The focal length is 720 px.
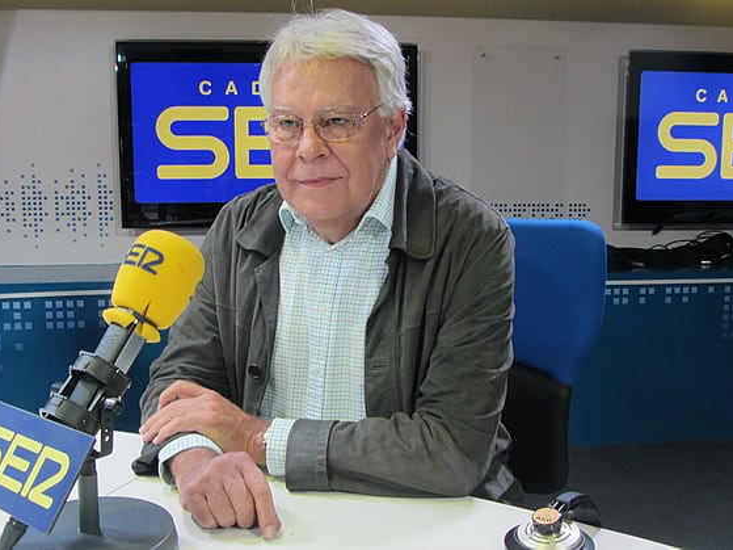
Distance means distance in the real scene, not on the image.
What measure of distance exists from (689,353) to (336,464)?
240cm

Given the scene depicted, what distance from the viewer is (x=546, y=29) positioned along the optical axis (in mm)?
3177

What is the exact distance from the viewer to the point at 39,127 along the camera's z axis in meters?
3.04

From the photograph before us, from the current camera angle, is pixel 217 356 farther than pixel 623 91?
No

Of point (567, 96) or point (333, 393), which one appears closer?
point (333, 393)

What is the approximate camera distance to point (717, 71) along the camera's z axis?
3181mm

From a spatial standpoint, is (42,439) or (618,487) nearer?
(42,439)

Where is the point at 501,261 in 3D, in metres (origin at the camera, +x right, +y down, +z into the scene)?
(0.23, -0.02, 1.24)

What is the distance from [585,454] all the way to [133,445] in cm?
236

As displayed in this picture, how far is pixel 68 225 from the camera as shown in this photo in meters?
3.10

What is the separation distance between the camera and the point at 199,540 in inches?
35.1

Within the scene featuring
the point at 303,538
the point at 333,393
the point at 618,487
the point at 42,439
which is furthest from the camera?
the point at 618,487

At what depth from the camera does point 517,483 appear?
132 cm

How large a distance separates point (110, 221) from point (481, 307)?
233 cm

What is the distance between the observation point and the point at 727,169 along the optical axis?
3239mm

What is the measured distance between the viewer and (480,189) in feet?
10.6

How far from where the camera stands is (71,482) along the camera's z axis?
70cm

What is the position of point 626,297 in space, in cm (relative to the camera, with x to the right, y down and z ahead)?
(106, 9, 291)

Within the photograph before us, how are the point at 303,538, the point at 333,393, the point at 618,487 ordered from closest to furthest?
the point at 303,538 → the point at 333,393 → the point at 618,487

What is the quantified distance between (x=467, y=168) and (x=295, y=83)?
211 cm

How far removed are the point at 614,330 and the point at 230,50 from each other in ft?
6.39

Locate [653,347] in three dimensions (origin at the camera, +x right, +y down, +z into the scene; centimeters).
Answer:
(119, 30, 295)

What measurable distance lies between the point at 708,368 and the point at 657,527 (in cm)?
84
